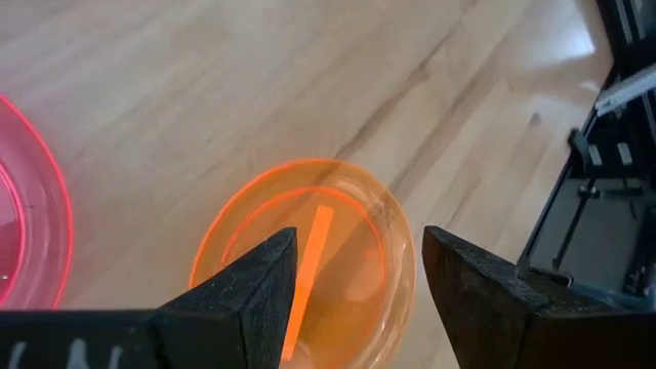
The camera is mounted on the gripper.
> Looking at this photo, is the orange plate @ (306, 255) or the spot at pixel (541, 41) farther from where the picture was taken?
The spot at pixel (541, 41)
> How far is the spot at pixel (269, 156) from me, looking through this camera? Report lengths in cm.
Roughly 19.4 centimeters
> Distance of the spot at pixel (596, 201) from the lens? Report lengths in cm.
Roughly 248.2 centimeters
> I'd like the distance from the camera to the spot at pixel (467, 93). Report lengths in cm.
Roughly 29.8 centimeters
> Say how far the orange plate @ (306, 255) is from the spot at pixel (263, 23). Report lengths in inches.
Roughly 5.5 inches
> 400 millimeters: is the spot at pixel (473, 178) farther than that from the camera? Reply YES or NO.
NO
